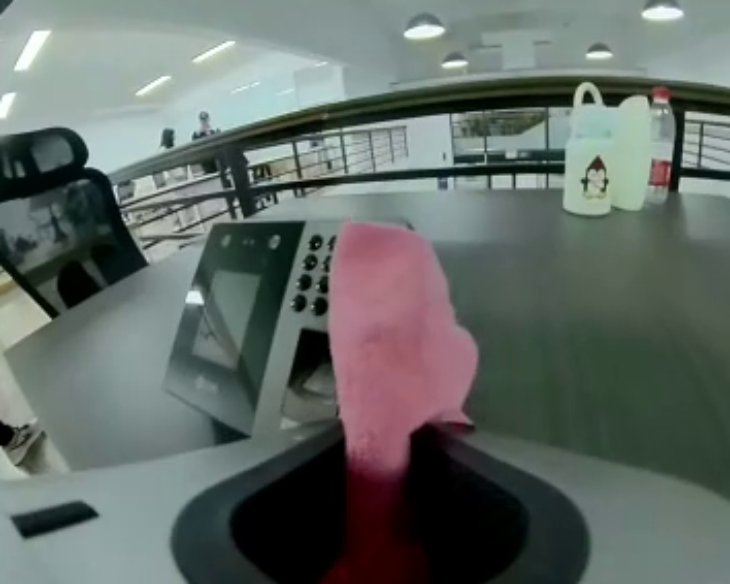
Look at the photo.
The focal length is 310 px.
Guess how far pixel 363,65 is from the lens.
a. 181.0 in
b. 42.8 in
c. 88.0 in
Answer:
a. 181.0 in
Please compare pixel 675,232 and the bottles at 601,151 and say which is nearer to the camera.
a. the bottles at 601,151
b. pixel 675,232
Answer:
b. pixel 675,232
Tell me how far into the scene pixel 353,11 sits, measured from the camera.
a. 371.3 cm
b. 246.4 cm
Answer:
a. 371.3 cm
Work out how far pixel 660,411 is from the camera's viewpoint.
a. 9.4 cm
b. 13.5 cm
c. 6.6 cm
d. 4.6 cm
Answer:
b. 13.5 cm
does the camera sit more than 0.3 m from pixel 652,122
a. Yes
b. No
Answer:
a. Yes
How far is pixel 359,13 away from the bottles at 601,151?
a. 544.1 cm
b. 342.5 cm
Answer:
a. 544.1 cm
